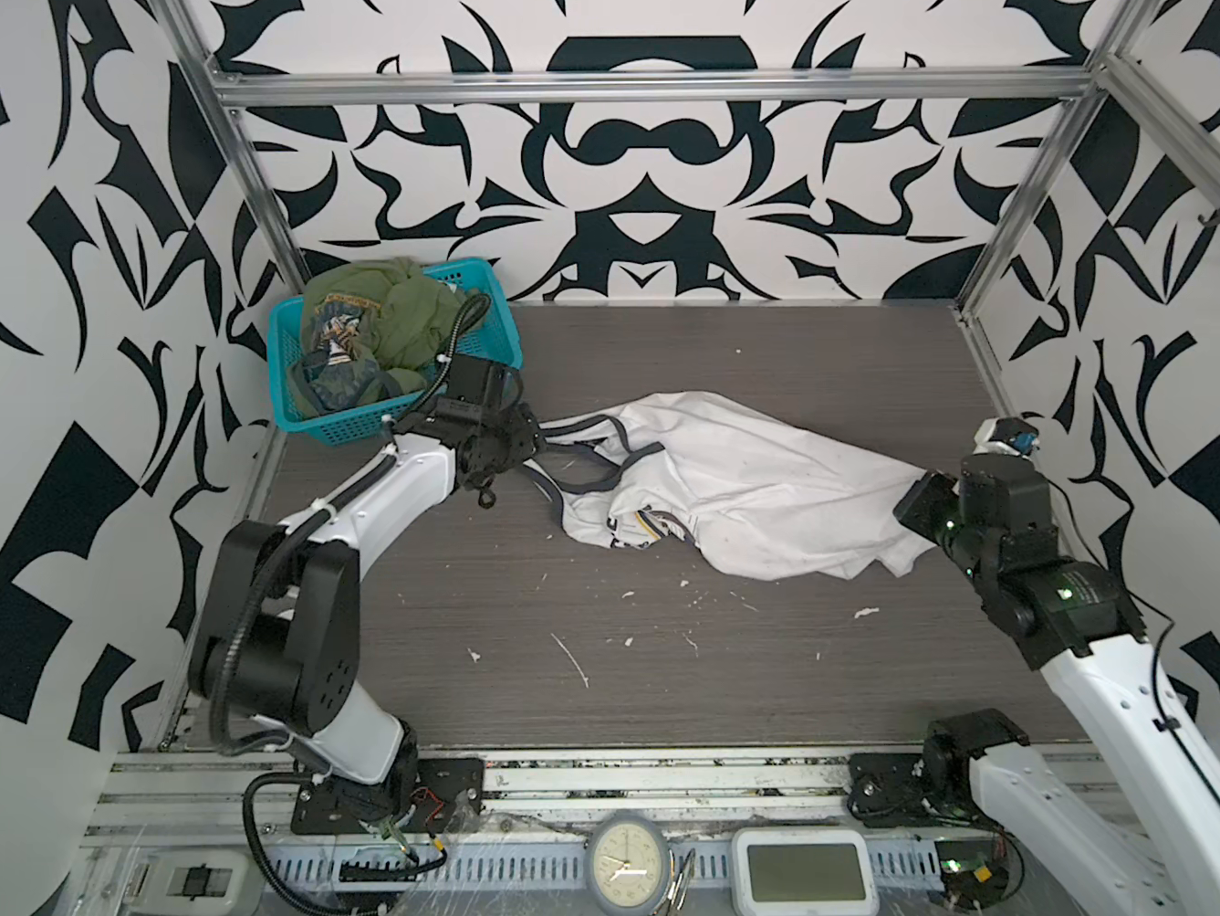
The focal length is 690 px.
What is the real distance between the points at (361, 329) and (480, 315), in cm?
38.0
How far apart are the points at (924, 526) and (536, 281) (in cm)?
78.1
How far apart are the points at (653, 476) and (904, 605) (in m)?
0.36
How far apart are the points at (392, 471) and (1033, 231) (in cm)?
106.0
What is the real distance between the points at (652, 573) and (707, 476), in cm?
15.3
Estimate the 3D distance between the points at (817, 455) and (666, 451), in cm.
20.3
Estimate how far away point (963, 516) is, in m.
0.60
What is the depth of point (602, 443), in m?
1.04
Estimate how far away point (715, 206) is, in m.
1.15
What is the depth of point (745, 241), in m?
1.19
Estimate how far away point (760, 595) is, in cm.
90.0
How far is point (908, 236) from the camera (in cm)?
118.3
